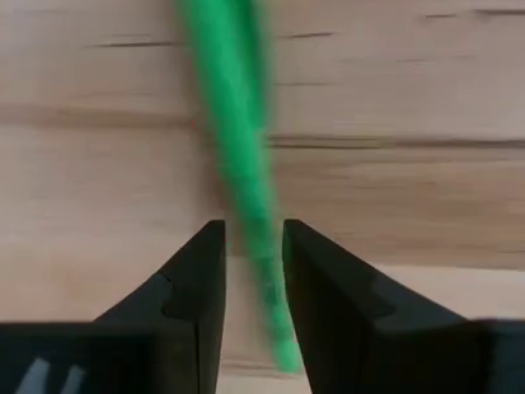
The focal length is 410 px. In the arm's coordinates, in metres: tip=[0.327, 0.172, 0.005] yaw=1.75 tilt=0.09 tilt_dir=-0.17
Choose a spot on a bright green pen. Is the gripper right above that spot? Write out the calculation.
Bright green pen: at (225, 51)
Going straight down, the gripper lands at: (257, 218)
Error right in the picture ~ -0.009 m
Error up in the picture ~ 0.046 m
Picture right, in the arm's axes = (cos(yaw), sin(yaw)) = (cos(1.75), sin(1.75)) = (-0.178, 0.984)
Picture up, in the arm's axes = (-sin(yaw), cos(yaw)) = (-0.984, -0.178)
Move = error right * picture right + error up * picture up = -0.009 * (-0.178, 0.984) + 0.046 * (-0.984, -0.178) = (-0.044, -0.017) m
Goal = tip + move = (0.327, 0.172) + (-0.044, -0.017) = (0.283, 0.155) m
Length of the move = sqrt((-0.044)**2 + (-0.017)**2) = 0.047 m
Lined up (within 0.02 m)? 0.047 >= 0.02, so no
